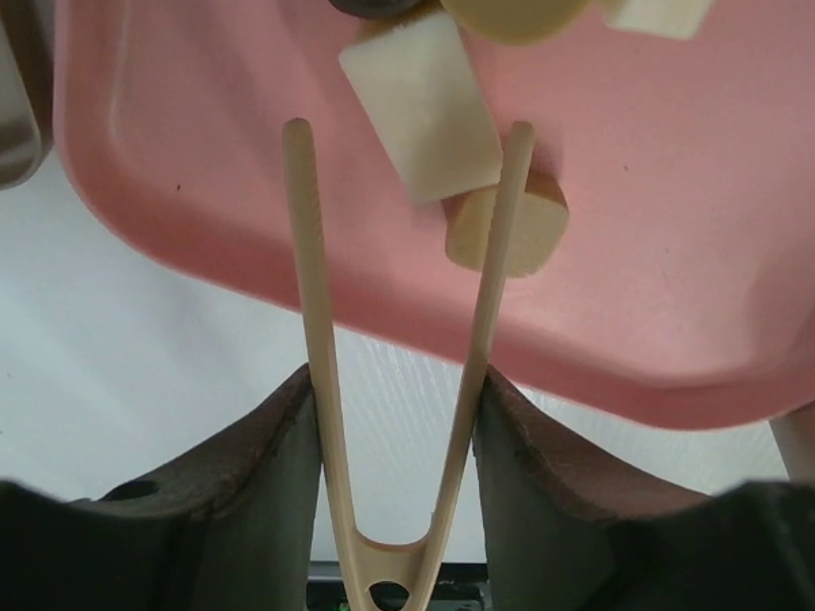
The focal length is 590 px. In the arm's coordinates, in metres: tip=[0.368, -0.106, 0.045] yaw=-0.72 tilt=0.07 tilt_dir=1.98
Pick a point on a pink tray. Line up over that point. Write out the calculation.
Pink tray: at (759, 154)
Going straight down, the gripper lands at: (404, 286)
Gap right in the picture: about 0.079 m
Gap up in the picture: about 0.048 m
Picture right, in the arm's axes = (cos(yaw), sin(yaw)) = (cos(-0.72), sin(-0.72)) = (0.752, -0.659)
Picture up, in the arm's axes = (-sin(yaw), cos(yaw)) = (0.659, 0.752)
Move = gap right * picture right + gap up * picture up = 0.079 * (0.752, -0.659) + 0.048 * (0.659, 0.752) = (0.091, -0.016) m
Target = tip + move = (0.368, -0.106) + (0.091, -0.016) = (0.459, -0.122) m
Length of the move = sqrt(0.091^2 + (-0.016)^2) = 0.092 m
Lined up to begin with (within 0.02 m)? 0.092 >= 0.02, so no
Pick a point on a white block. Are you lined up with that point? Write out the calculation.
White block: at (407, 68)
Going straight down, the gripper lands at: (404, 286)
Gap right in the picture: about 0.002 m
Gap up in the picture: about 0.074 m
Picture right, in the arm's axes = (cos(yaw), sin(yaw)) = (cos(-0.72), sin(-0.72)) = (0.752, -0.659)
Picture up, in the arm's axes = (-sin(yaw), cos(yaw)) = (0.659, 0.752)
Move = gap right * picture right + gap up * picture up = 0.002 * (0.752, -0.659) + 0.074 * (0.659, 0.752) = (0.050, 0.054) m
Target = tip + move = (0.368, -0.106) + (0.050, 0.054) = (0.418, -0.052) m
Length of the move = sqrt(0.050^2 + 0.054^2) = 0.074 m
Lined up (within 0.02 m)? 0.074 >= 0.02, so no
